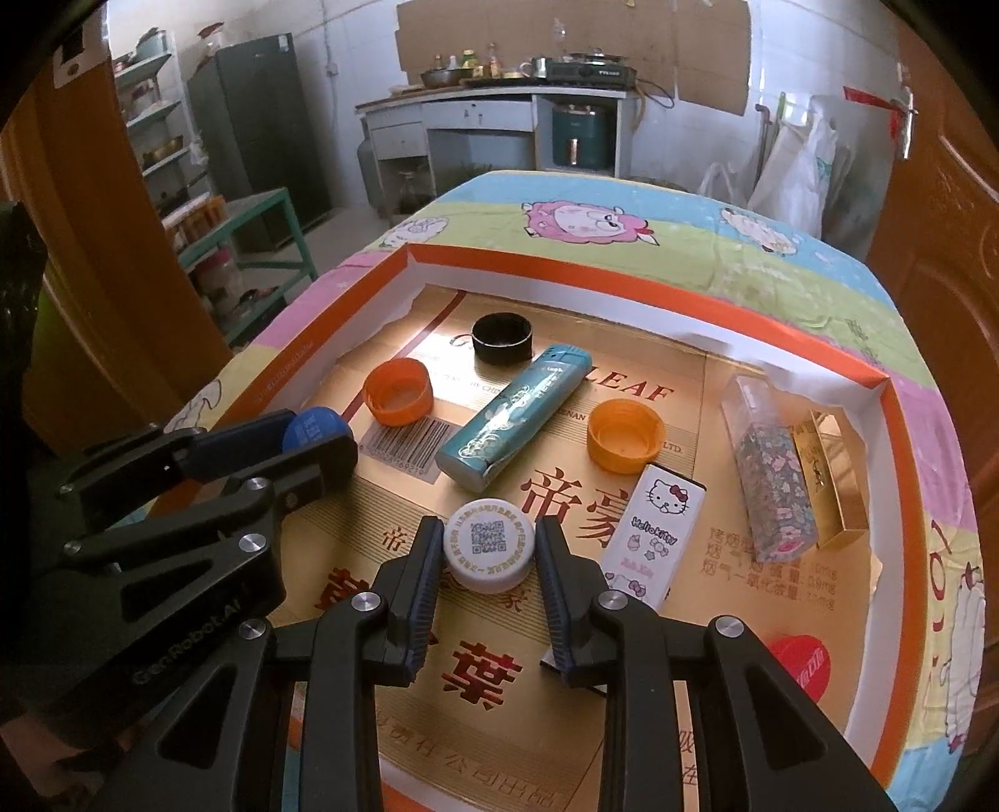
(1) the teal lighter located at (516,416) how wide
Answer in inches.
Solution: roughly 0.9 inches
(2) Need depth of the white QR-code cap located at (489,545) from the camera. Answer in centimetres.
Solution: roughly 11.5 centimetres
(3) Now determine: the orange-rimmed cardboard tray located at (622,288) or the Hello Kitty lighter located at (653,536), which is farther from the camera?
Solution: the orange-rimmed cardboard tray
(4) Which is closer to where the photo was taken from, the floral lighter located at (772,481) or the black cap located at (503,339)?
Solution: the floral lighter
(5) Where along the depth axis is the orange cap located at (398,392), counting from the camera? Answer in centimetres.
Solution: roughly 16.7 centimetres
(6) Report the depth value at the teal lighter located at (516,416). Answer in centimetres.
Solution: roughly 14.4 centimetres
